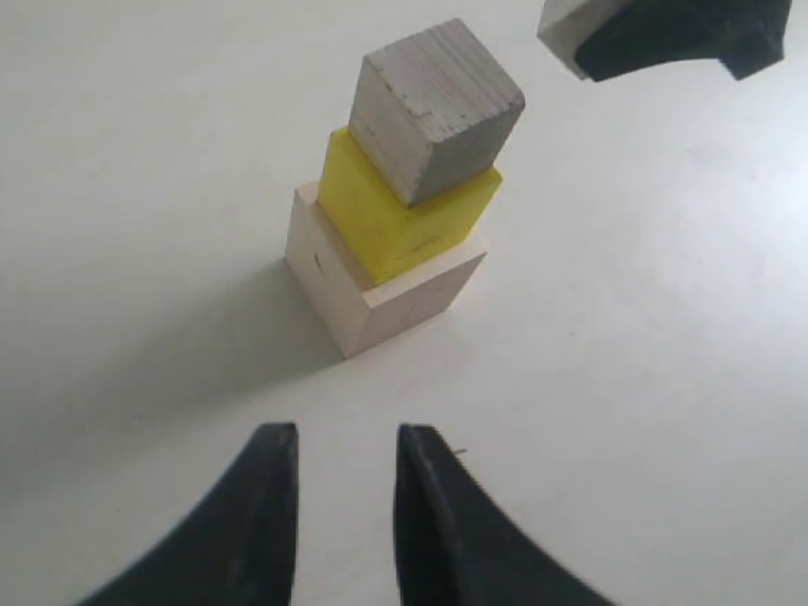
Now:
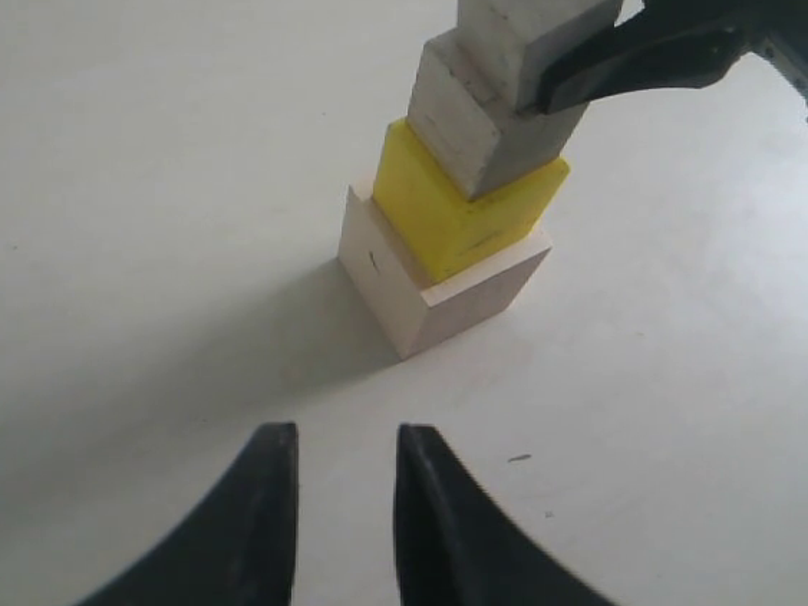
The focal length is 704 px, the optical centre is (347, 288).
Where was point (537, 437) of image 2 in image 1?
[474, 432]
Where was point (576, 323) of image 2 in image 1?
[513, 323]
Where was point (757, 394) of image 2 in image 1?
[679, 390]
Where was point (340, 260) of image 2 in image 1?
[287, 261]
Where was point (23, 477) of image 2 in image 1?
out of view
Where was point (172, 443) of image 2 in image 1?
[118, 440]
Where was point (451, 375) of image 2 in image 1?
[393, 373]
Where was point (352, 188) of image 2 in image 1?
[298, 192]
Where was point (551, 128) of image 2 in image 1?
[483, 140]
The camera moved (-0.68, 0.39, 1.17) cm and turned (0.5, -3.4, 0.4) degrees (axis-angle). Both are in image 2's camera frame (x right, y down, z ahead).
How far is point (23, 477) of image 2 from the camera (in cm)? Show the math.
In image 1: out of view, so can't triangulate
Depth by eye ≈ 37.0 cm
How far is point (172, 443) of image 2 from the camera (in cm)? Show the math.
In image 1: (118, 440)
Lens distortion: small
With the camera's turn undone = (118, 440) rotated by (-0.5, 3.4, -0.4) degrees = (164, 445)
Shift in x = 164 − 172 = -8 px, too small to triangulate
Depth by eye ≈ 38.4 cm
